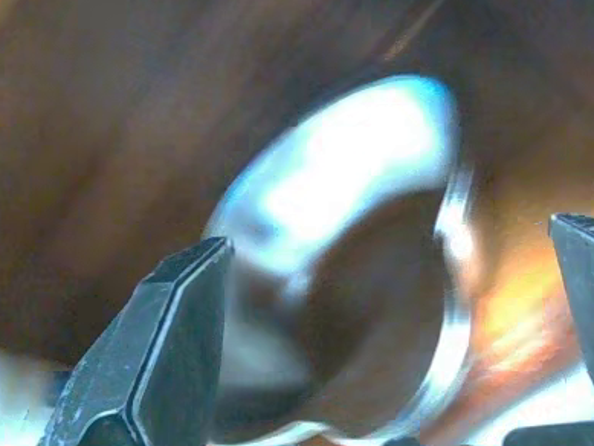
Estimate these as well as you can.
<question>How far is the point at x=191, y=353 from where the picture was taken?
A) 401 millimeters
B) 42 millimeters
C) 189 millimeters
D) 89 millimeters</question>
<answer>D)</answer>
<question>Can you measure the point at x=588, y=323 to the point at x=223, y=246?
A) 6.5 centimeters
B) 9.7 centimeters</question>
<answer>A)</answer>
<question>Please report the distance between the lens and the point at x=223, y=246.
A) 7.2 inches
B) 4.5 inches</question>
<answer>B)</answer>
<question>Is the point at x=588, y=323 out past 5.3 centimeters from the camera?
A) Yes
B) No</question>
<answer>A)</answer>
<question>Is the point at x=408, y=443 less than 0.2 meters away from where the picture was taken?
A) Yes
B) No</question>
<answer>A)</answer>
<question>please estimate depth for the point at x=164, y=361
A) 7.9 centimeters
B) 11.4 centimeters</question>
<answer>A)</answer>
